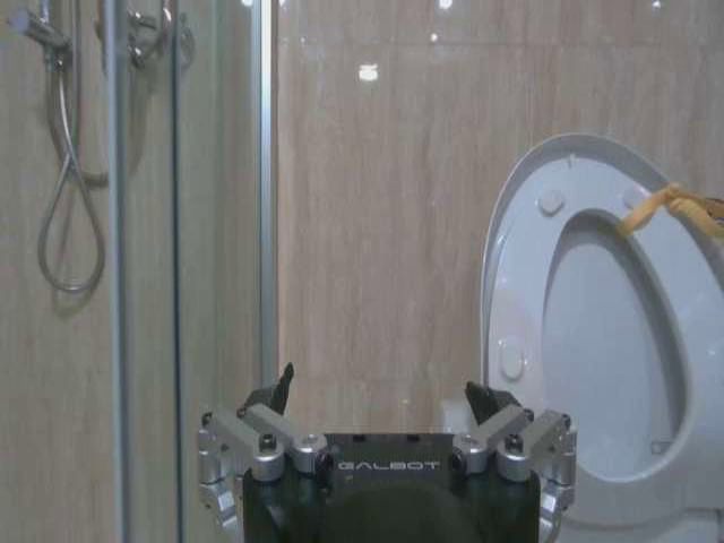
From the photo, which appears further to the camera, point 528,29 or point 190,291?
point 528,29

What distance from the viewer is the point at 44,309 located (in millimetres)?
854

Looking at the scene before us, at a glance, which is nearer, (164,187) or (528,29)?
(164,187)

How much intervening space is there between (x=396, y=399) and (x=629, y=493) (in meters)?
0.453

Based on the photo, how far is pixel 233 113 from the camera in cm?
72.2

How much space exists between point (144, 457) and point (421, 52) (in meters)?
0.786

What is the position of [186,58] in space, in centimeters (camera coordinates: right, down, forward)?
(-24.3, -23.2, 49.7)

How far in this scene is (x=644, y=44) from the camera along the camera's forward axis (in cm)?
82.5

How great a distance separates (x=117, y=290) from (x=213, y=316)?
224 millimetres

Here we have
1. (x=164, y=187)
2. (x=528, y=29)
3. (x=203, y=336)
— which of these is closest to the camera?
(x=164, y=187)

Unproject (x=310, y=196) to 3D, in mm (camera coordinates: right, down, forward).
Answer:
(-124, -151, 847)

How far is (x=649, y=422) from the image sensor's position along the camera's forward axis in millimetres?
571

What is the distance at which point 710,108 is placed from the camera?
0.822 meters

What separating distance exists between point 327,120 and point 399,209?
8.95 inches

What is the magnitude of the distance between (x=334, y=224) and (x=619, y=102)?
0.690 m

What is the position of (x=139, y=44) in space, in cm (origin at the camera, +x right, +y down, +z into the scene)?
(-27.5, -22.1, 44.6)

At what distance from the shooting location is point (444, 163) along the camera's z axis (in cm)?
84.3

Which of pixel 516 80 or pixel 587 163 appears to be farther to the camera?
pixel 516 80

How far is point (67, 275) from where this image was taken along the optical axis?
0.854 metres

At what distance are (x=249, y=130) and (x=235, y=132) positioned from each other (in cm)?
5.6

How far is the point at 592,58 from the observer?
2.719 ft

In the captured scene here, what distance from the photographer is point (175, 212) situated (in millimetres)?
464

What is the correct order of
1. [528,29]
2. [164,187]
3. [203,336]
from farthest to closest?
[528,29]
[203,336]
[164,187]
